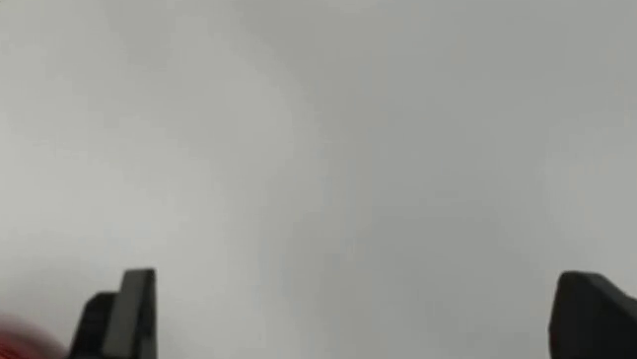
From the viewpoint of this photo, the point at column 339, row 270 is 47.6 cm away.
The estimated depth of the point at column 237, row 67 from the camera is 45.2 cm.
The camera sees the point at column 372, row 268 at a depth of 47.4 cm.
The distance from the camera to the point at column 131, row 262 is 49.1 cm.
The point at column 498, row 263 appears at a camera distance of 46.4 cm.
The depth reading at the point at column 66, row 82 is 46.4 cm.
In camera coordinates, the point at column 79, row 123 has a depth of 46.9 cm.
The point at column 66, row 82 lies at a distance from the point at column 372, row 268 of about 23.4 cm.
